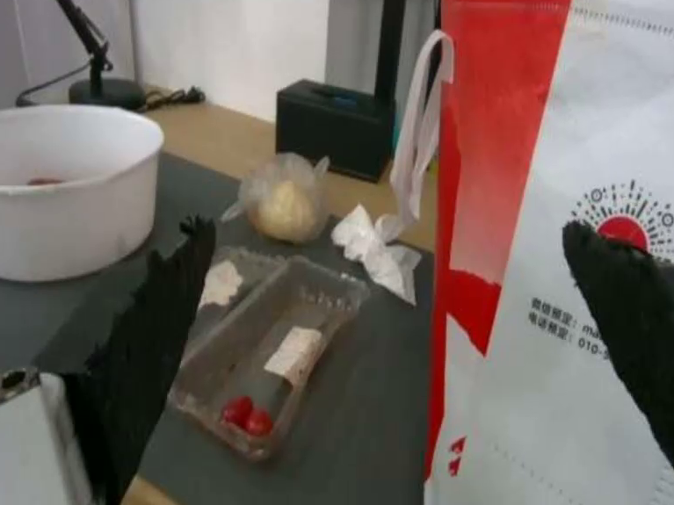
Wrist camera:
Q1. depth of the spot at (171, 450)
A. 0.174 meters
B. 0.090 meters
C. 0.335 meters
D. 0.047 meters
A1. C.

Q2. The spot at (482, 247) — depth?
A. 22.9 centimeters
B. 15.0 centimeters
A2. A.

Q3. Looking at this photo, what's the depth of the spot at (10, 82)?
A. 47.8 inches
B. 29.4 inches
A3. A.

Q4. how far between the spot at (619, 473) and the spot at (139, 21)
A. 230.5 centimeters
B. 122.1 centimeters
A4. B.

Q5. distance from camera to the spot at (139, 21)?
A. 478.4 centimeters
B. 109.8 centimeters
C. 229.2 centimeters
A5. B.

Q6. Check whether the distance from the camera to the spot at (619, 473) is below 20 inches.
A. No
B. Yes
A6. B.

